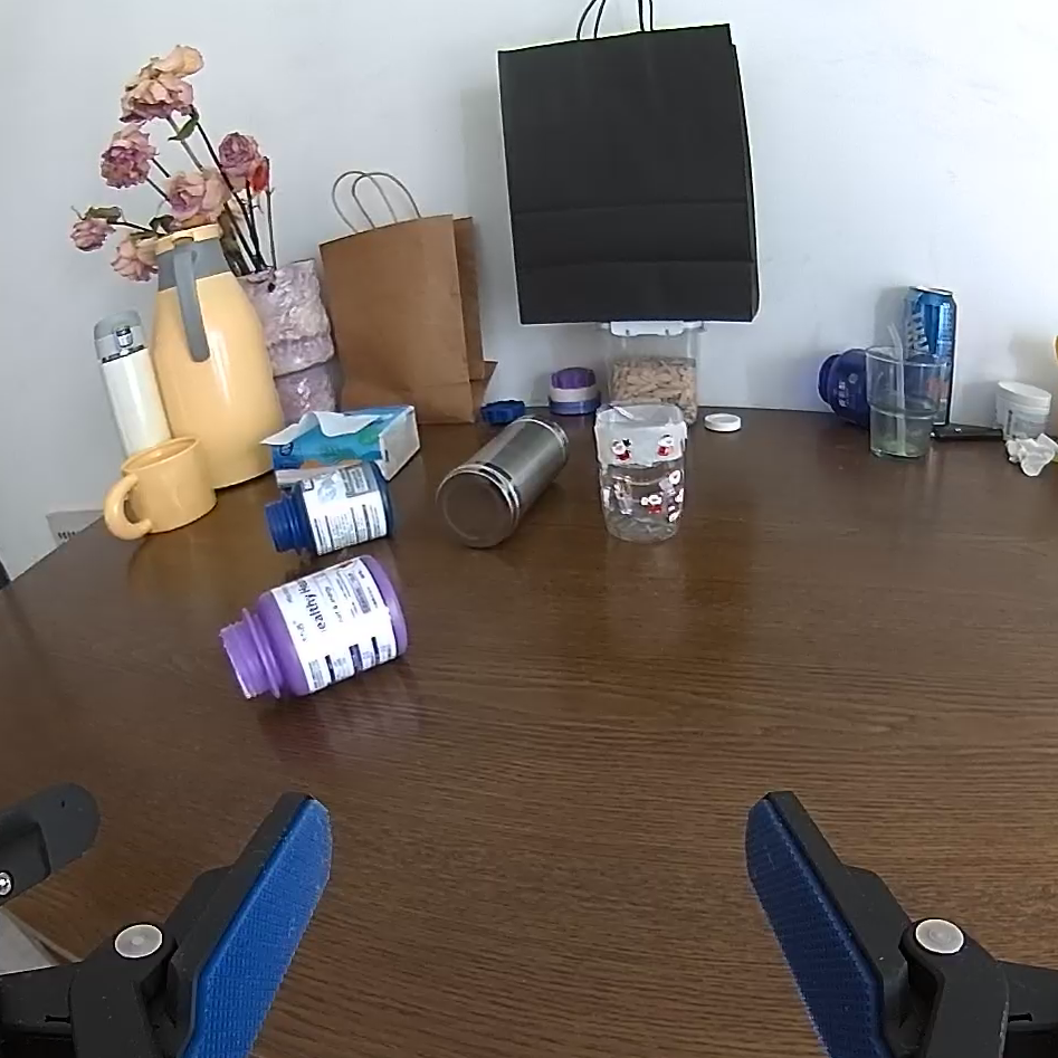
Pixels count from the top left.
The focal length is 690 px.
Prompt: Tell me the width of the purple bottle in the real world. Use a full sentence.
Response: The real width of the purple bottle is roughly 6.0 cm.

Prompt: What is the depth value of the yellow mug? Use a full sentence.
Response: The z-distance from the camera to the yellow mug is 62.3 cm.

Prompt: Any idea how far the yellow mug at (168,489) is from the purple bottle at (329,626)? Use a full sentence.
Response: The distance separating the yellow mug at (168,489) and the purple bottle at (329,626) is roughly 40.3 cm.

